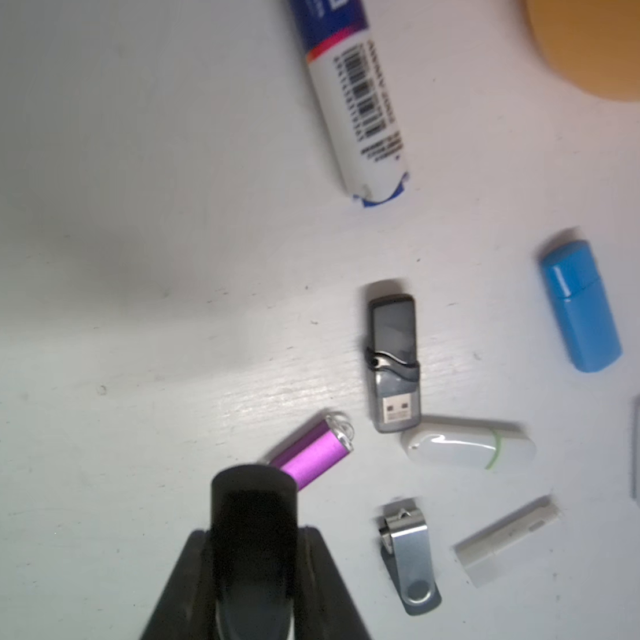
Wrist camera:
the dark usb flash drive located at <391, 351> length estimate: 5.5 cm
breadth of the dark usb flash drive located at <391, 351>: 1.9 cm
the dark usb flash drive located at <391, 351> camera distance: 14.9 cm
